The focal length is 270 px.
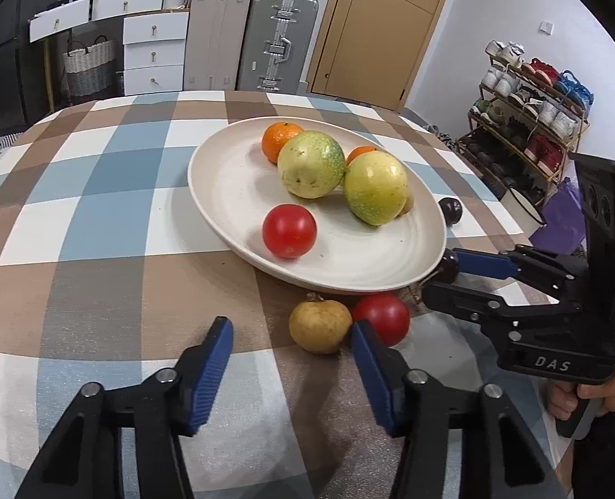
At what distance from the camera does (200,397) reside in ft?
0.23

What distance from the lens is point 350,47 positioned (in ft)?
5.37

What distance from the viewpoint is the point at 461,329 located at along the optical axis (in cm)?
17.2

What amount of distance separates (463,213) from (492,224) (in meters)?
0.06

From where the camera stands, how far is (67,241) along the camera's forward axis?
128mm

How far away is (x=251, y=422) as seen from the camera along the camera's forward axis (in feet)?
0.34

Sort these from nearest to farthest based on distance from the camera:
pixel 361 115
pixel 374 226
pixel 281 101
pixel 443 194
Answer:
pixel 374 226 < pixel 443 194 < pixel 281 101 < pixel 361 115

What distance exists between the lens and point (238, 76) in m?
1.21

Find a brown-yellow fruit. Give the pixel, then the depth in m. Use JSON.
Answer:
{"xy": [319, 326], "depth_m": 0.122}

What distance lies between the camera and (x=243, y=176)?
0.693ft

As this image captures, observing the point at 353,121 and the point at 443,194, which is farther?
the point at 353,121

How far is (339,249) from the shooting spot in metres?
0.18

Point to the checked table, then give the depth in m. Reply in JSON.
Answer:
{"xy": [79, 206], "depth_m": 0.149}

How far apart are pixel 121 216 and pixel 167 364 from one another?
11.2 centimetres

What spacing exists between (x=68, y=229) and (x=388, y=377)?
0.688 ft

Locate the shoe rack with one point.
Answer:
(531, 123)

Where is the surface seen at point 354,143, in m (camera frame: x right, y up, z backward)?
(0.051, 0.113, -0.269)

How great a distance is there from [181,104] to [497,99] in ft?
5.96

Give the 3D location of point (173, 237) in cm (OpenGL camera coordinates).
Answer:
(-8.6, 0.8, -15.9)

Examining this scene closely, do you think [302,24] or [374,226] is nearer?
[374,226]
